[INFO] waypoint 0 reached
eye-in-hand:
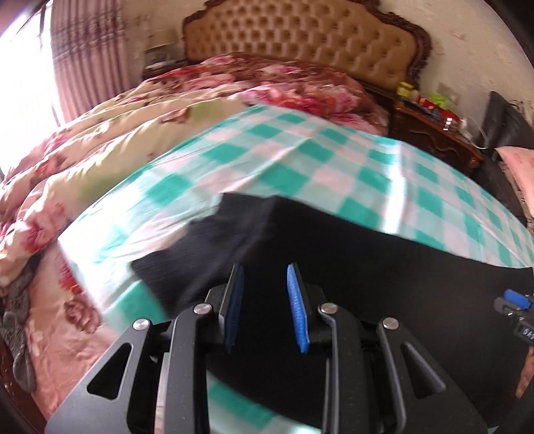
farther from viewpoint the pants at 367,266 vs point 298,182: point 298,182
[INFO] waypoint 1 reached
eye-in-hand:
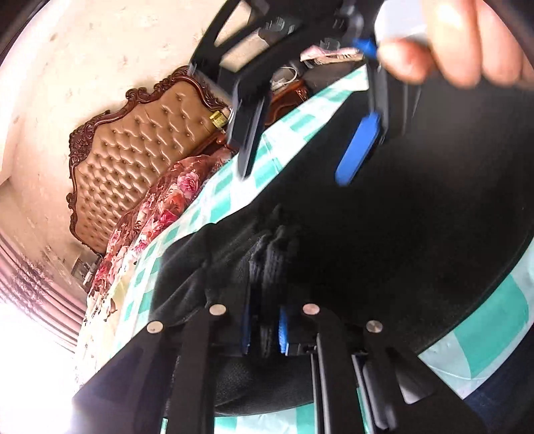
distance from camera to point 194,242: 20.0cm
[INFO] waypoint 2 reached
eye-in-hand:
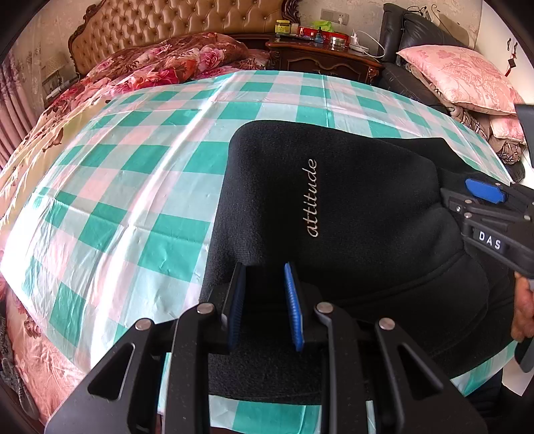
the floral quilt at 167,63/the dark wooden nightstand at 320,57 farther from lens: the dark wooden nightstand
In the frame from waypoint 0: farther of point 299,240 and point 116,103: point 116,103
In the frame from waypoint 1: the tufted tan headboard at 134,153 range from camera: 131.0cm
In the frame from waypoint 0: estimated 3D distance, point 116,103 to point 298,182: 110.9cm
